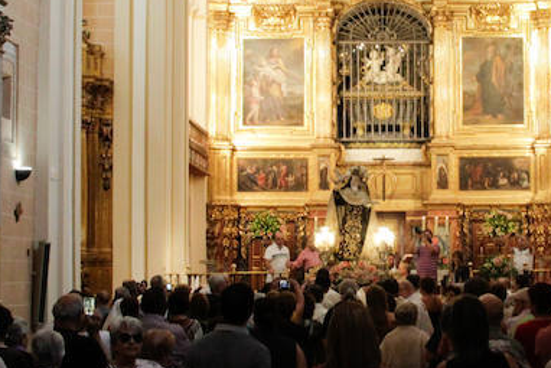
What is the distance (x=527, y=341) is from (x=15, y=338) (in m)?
3.35

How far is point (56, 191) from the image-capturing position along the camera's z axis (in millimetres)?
16873

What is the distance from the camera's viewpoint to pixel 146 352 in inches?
299

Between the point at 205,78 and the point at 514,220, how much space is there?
7412mm

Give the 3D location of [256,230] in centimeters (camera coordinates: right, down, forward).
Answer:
(-41, 99, 2918)

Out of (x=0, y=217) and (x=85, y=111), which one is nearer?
(x=0, y=217)

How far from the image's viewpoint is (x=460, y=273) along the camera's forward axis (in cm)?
2231

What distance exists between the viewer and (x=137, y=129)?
2487 centimetres

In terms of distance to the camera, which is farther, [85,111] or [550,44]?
[550,44]

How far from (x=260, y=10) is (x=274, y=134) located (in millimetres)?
2836

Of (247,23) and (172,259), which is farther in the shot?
(247,23)

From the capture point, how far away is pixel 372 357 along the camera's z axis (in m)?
6.07

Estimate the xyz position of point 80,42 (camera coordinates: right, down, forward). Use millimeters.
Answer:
(-2540, -1849, 17814)

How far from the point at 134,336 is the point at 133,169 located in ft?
59.1

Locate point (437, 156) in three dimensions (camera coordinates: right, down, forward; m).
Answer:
(3.59, -0.61, 29.62)

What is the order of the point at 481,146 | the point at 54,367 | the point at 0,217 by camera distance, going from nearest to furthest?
the point at 54,367
the point at 0,217
the point at 481,146

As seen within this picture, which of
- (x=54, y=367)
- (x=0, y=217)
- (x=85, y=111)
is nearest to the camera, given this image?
(x=54, y=367)

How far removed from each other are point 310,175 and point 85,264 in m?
6.75

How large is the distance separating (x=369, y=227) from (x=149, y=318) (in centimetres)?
1920

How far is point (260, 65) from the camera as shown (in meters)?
30.5

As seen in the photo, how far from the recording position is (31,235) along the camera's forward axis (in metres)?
16.3

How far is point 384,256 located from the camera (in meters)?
27.4

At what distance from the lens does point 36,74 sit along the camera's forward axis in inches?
659
